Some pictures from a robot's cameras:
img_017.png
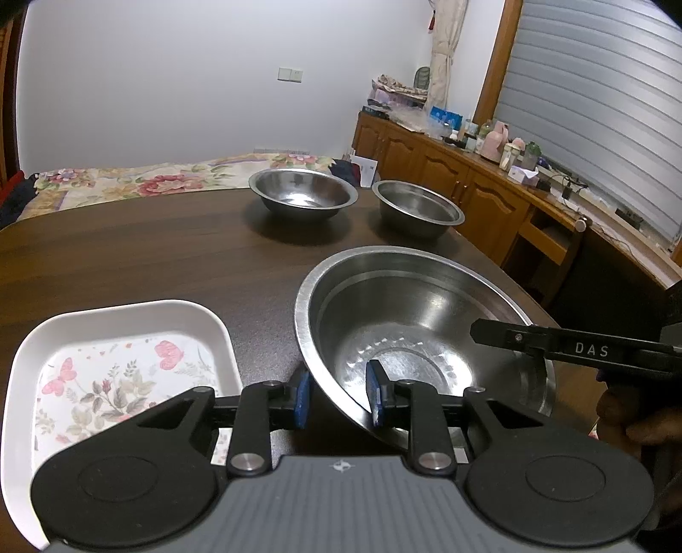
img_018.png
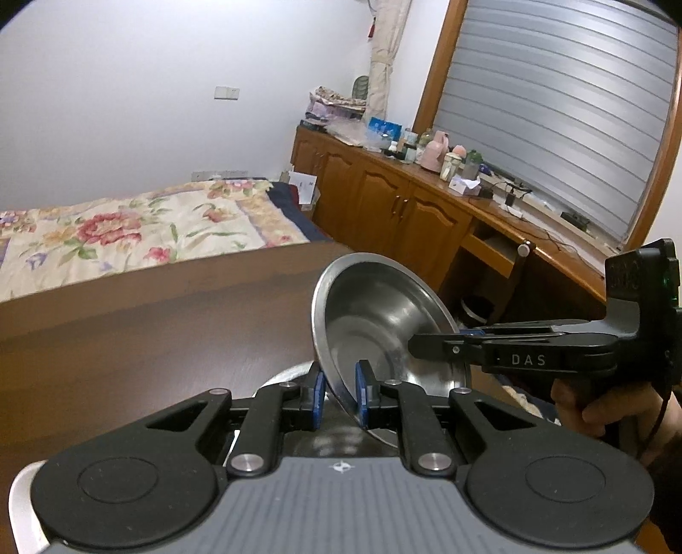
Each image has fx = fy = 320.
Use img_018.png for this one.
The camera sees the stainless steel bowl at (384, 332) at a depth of 21.7 cm.
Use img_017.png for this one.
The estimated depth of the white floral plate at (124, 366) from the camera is 15.9 cm.
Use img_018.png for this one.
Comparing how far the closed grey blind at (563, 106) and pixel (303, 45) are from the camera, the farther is pixel (303, 45).
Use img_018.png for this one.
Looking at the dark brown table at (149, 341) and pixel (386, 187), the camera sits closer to the dark brown table at (149, 341).
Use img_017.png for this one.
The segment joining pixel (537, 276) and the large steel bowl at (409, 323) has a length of 154.7 cm.
